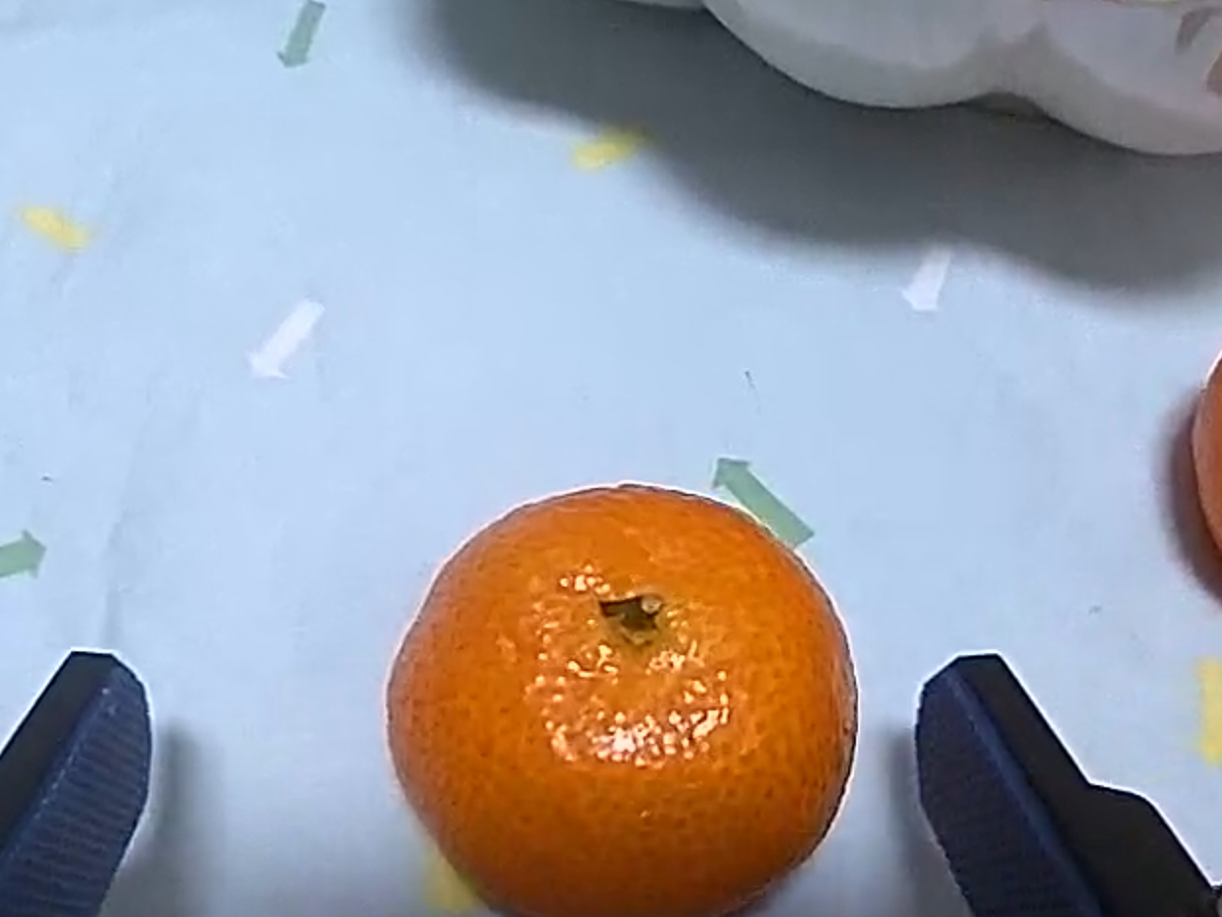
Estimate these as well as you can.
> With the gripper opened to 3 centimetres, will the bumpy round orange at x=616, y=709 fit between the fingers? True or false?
False.
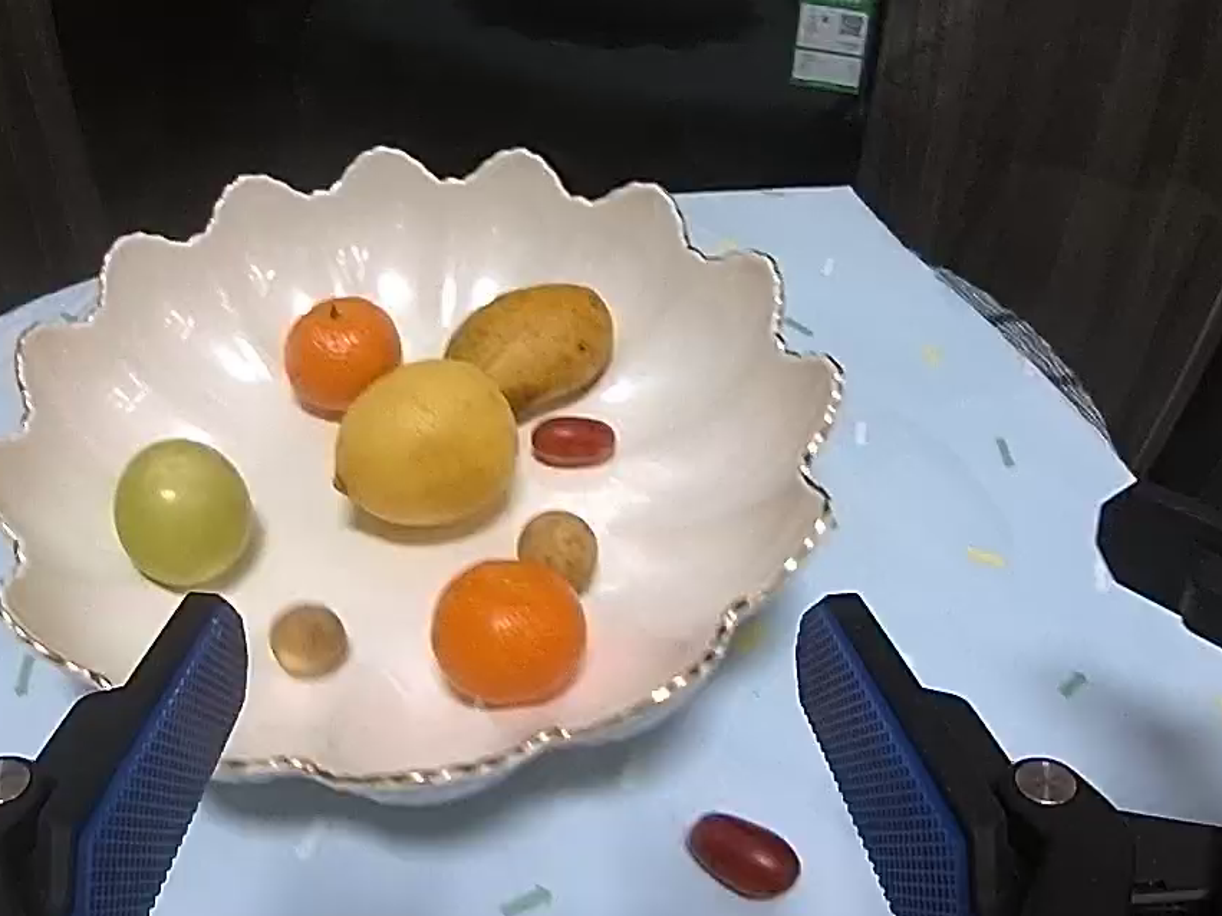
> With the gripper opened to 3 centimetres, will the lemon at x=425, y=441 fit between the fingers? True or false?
False.
